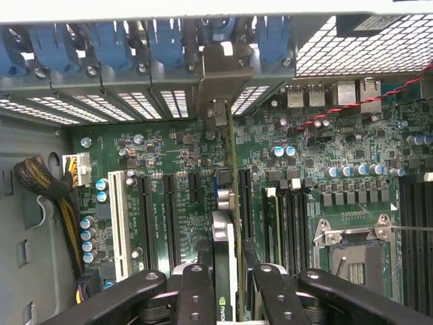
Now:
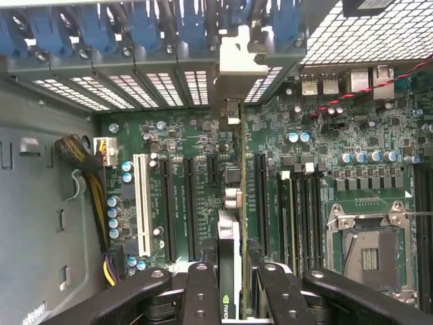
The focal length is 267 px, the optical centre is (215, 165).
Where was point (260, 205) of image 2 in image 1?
[245, 223]
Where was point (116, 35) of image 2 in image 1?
[79, 52]
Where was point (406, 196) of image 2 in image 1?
[392, 208]
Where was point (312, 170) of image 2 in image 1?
[298, 186]
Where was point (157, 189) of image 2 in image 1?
[135, 208]
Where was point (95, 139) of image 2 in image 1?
[64, 156]
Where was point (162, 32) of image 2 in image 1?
[132, 49]
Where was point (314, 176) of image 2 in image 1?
[301, 192]
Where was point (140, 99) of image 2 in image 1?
[113, 114]
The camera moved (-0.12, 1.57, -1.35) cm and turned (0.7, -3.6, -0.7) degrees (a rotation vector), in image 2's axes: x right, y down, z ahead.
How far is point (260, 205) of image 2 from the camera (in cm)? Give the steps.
Match in image 1: (245, 223)
Lens distortion: small
Without the rotation = (245, 223) rotated by (-0.7, 3.6, 0.7) degrees = (261, 227)
Disparity in y = 227 − 205 = 22 px
Pixels from centre = 227 − 165 = 62 px
Depth = (focal length × move down − pixels from centre × move ahead) ÷ disparity = (267 × 1.57 − 62 × (-1.35)) ÷ 22 = (419.19 − (-83.7)) ÷ 22 = 502.89 ÷ 22 = 22.9 cm
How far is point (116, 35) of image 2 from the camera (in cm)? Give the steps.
Match in image 1: (79, 52)
Lens distortion: small
Without the rotation = (79, 52) rotated by (-0.7, 3.6, 0.7) degrees = (101, 58)
Disparity in y = 58 − 35 = 23 px
Pixels from centre = 58 − 165 = -107 px
Depth = (focal length × move down − pixels from centre × move ahead) ÷ disparity = (267 × 1.57 − (-107) × (-1.35)) ÷ 23 = (419.19 − 144.45) ÷ 23 = 274.74 ÷ 23 = 11.9 cm
